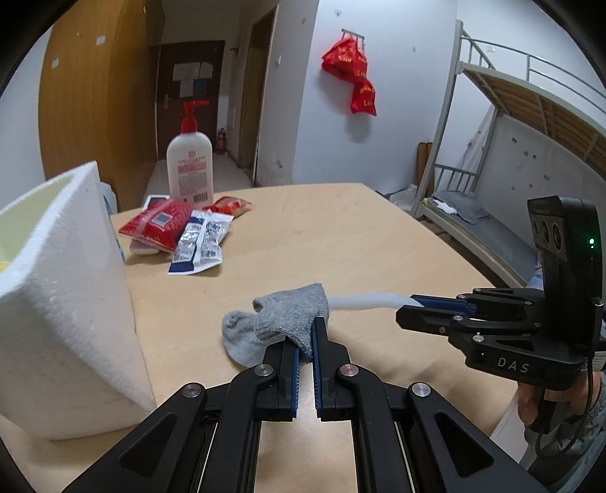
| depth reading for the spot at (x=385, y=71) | 50.6 inches |
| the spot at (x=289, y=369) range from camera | 3.2 inches |
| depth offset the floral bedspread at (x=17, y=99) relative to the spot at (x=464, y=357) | can't see any floral bedspread |
